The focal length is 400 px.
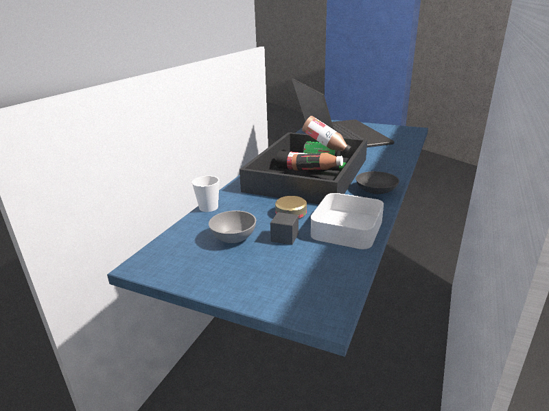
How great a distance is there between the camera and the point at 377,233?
995mm

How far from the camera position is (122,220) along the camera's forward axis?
1.27 metres

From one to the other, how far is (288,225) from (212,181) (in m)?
0.32

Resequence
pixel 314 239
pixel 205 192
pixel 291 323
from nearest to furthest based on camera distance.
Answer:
pixel 291 323 → pixel 314 239 → pixel 205 192

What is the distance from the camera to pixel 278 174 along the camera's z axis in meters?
1.16

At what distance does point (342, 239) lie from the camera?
0.95m

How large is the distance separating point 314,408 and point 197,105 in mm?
1209

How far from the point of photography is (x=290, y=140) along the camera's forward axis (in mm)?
1532

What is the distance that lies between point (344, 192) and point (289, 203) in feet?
0.67

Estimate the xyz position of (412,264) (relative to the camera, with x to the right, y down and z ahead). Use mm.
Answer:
(773, 332, 2261)

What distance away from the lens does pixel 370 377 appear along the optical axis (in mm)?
1599

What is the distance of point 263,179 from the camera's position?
46.80 inches

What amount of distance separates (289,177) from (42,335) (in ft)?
4.83

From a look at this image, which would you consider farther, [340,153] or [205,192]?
[340,153]

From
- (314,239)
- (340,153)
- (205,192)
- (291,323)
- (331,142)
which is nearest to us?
(291,323)

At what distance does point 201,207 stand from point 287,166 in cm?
36.7

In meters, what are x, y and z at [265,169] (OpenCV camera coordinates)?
(-0.029, -0.121, 1.363)

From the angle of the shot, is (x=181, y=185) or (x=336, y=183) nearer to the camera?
(x=336, y=183)

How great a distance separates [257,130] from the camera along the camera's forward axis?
2.03 metres

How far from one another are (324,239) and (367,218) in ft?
0.54

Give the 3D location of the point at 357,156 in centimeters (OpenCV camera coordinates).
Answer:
(27.0, -15.9, 131.0)

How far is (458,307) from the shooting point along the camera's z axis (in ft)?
4.80

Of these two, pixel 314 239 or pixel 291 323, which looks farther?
pixel 314 239
